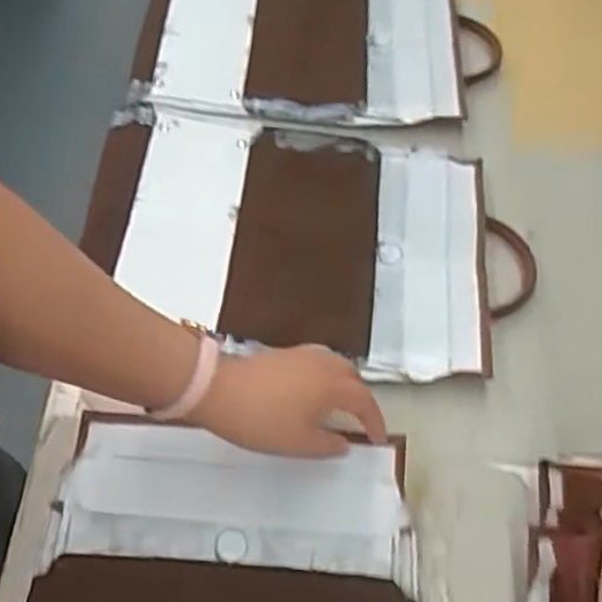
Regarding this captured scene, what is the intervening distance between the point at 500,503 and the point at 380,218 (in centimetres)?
25.7

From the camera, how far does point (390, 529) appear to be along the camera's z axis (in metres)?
0.556

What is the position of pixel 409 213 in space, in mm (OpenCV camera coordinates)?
(98, -79, 702)

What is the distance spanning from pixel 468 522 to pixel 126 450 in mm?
252

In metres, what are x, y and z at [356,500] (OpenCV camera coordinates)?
(0.039, 0.139, 0.565)

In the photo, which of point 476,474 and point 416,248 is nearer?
point 476,474

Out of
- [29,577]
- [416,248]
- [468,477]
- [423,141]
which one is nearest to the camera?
[29,577]

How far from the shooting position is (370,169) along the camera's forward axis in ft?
2.381

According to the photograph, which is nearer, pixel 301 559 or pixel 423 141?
pixel 301 559

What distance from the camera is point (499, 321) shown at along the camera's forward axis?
0.658m

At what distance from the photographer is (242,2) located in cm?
84.5

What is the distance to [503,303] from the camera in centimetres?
66.5

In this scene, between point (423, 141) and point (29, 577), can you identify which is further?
point (423, 141)

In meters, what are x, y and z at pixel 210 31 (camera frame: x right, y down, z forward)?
(-0.095, -0.283, 0.809)

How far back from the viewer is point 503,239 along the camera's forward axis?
69.2 centimetres

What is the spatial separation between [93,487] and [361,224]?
311mm

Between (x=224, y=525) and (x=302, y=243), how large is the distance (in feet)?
0.806

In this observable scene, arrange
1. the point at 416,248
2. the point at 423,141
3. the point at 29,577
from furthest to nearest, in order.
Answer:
1. the point at 423,141
2. the point at 416,248
3. the point at 29,577

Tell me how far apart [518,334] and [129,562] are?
1.131 ft

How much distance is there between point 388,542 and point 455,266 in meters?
0.239

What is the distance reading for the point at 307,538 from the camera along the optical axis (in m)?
0.556

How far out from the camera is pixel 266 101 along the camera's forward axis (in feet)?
2.484

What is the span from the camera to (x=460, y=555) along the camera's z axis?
1.874ft
